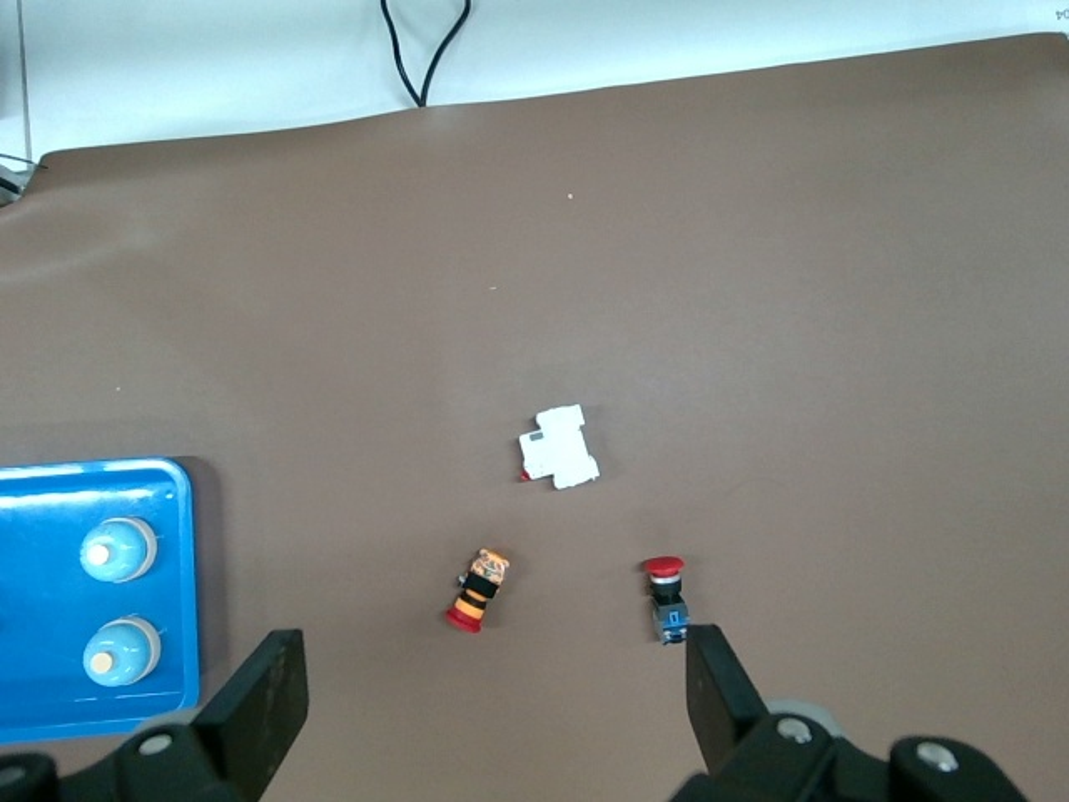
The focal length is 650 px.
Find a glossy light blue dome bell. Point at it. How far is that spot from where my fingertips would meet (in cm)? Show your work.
Where the fingertips would meet: at (496, 639), depth ≈ 16.4 cm
Glossy light blue dome bell: at (121, 547), depth ≈ 61.8 cm
Forward = object depth - fingertip depth = 61.8 - 16.4 = 45.4 cm
Right of the fingertips ≈ -39.2 cm
Down from the fingertips ≈ 7.9 cm
Distance = √(forward² + right² + down²) = √(45.4² + (-39.2)² + 7.9²) = 60.5 cm
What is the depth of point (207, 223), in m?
0.680
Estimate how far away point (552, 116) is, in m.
0.687
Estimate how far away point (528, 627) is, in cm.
65.3
